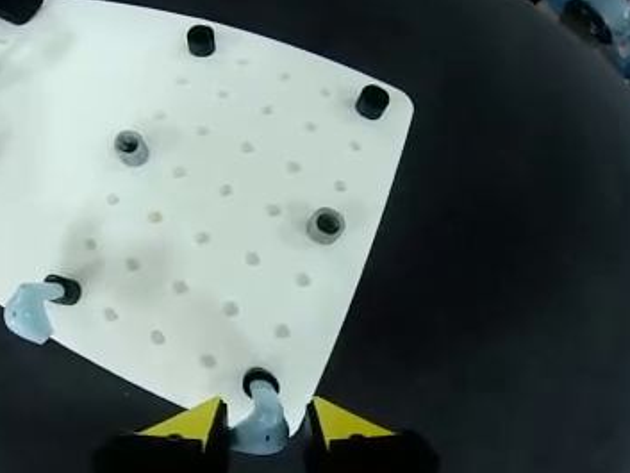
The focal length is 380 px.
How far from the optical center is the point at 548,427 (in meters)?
0.150

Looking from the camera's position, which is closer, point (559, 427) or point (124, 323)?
point (124, 323)

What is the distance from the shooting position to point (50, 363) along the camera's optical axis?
0.117 meters

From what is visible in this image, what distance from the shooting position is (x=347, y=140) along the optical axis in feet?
0.513

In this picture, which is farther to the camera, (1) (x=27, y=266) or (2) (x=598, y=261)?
(2) (x=598, y=261)

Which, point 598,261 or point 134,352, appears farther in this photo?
point 598,261

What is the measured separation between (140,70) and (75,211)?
71mm

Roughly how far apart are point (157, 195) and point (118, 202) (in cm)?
1.6

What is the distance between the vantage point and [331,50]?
17.3cm

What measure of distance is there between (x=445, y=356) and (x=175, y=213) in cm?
12.3

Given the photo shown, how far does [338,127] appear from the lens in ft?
0.516

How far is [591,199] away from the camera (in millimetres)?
188

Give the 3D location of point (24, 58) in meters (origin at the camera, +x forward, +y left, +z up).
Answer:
(0.138, 0.148, 0.099)

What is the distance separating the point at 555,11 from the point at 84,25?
217.1 cm

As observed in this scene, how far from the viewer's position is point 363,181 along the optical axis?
0.504ft

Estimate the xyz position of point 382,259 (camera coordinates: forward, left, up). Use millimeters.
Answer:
(152, -27, -9)

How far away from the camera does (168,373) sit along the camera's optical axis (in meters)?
0.122
